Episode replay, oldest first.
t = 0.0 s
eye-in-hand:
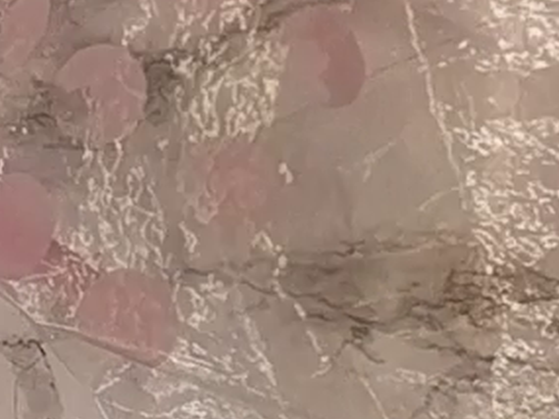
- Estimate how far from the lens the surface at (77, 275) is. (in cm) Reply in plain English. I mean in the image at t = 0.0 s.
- It's roughly 25.0 cm from the lens.
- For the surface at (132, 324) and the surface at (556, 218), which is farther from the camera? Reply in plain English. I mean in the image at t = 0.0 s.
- That would be the surface at (132, 324).
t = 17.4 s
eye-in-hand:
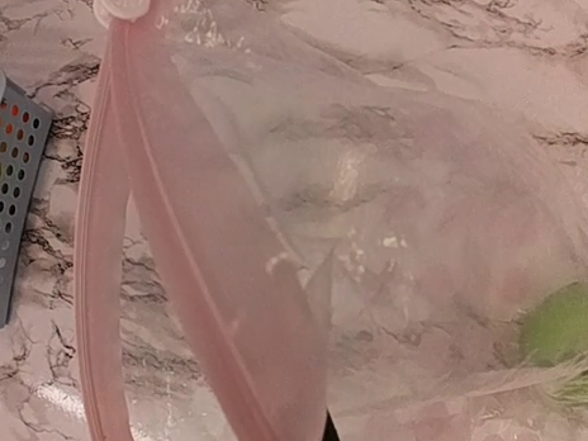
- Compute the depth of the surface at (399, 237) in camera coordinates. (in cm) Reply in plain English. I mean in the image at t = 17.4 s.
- 28.9 cm, roughly.
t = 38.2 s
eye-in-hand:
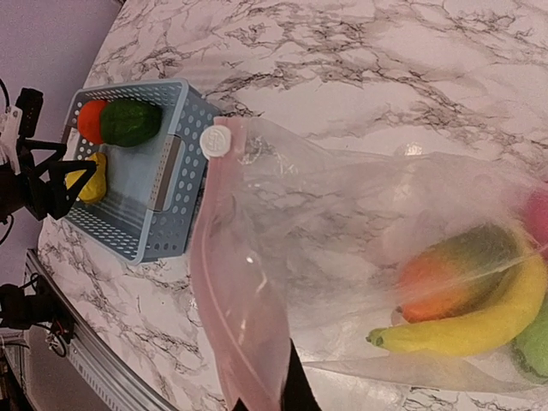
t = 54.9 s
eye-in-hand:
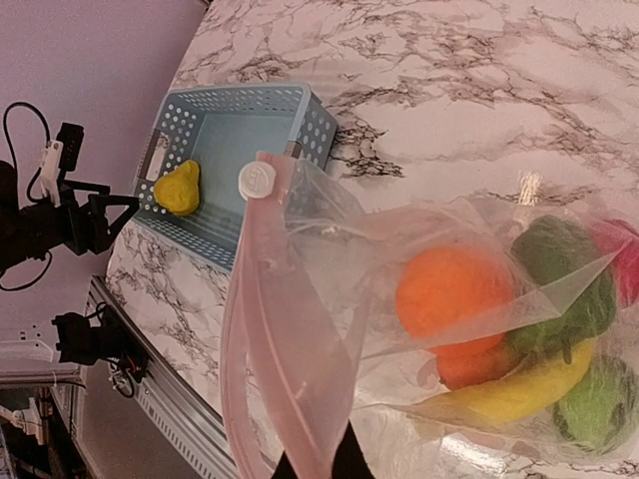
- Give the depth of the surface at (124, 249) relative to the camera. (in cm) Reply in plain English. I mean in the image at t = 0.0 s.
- That's 24.2 cm.
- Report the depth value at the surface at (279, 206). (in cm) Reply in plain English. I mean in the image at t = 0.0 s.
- 22.0 cm, roughly.
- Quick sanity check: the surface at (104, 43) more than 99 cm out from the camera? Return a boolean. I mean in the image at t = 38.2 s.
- false
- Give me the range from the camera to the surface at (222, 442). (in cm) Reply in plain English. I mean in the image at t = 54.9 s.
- Maybe 42.5 cm.
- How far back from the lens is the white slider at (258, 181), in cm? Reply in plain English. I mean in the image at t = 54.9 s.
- It's about 13.3 cm away.
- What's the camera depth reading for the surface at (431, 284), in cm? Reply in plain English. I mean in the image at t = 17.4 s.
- Around 28.4 cm.
